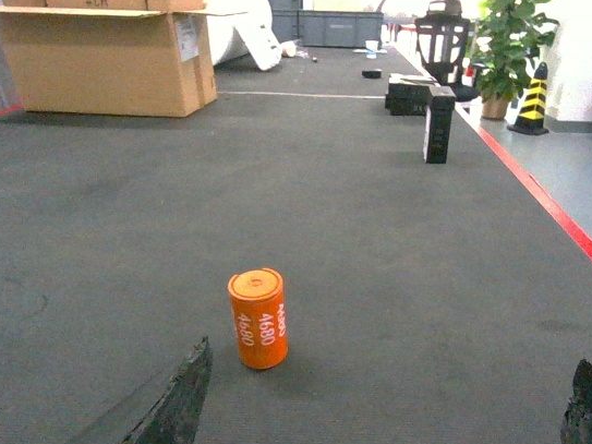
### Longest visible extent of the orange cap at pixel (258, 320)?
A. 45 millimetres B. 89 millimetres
B. 89 millimetres

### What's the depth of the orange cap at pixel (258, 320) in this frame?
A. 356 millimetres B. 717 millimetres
A. 356 millimetres

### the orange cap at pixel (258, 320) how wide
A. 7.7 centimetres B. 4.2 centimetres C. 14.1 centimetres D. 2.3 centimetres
B. 4.2 centimetres

